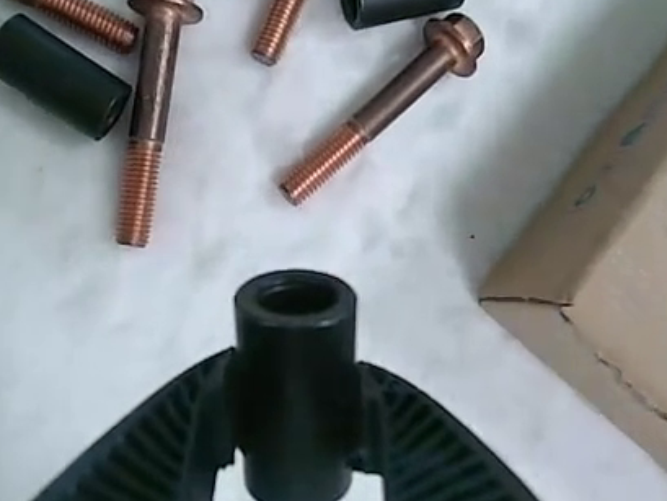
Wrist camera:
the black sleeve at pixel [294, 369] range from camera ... 0.117 meters
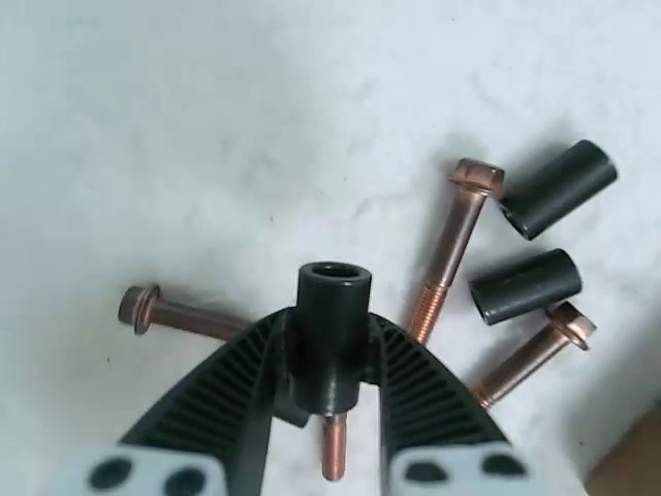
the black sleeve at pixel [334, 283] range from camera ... 0.115 meters
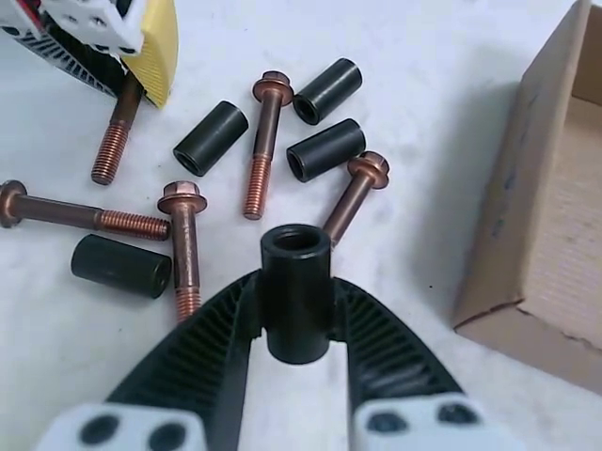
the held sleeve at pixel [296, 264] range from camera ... 0.114 meters
